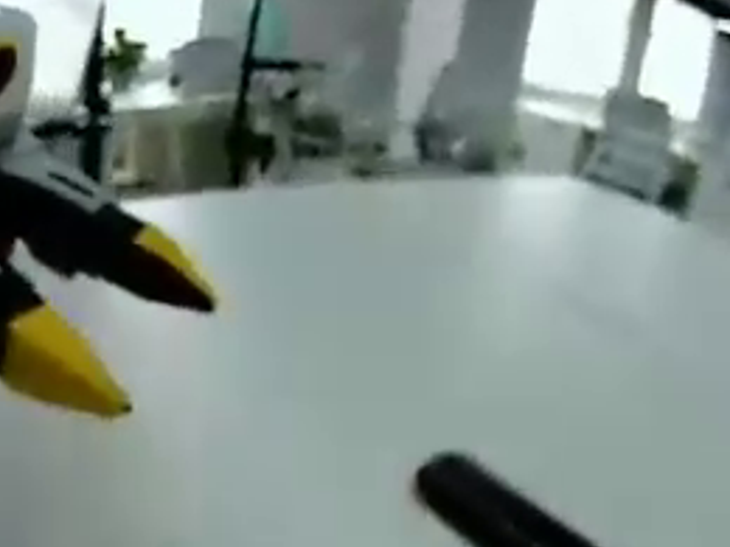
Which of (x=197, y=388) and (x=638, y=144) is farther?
(x=638, y=144)

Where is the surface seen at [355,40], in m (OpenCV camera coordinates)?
(-0.117, -1.606, 3.894)

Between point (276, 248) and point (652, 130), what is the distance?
2731 mm

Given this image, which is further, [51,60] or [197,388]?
[51,60]

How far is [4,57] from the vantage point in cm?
19.7

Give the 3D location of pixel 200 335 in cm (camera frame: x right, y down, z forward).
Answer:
(-12.7, 4.4, 44.5)

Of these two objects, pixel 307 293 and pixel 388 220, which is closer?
pixel 307 293

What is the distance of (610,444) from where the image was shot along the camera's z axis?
1.145 ft

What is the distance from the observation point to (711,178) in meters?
2.495

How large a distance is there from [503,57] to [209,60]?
2.246 m

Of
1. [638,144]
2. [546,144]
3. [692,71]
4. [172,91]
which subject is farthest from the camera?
[692,71]

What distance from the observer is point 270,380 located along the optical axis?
1.292ft

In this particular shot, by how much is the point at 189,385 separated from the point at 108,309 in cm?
14.4

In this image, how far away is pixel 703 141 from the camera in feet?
8.504

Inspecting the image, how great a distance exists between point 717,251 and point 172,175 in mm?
2146

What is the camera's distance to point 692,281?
69.0 centimetres

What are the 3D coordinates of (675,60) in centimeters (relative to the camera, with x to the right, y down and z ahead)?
(264.8, -201.4, 456.8)

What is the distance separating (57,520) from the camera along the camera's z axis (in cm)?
25.4

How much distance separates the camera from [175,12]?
3373 mm

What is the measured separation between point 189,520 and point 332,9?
397.5 cm

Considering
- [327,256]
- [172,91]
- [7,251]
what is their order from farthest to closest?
[172,91], [327,256], [7,251]

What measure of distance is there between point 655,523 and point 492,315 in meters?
0.266

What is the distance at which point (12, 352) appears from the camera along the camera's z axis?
17.6cm
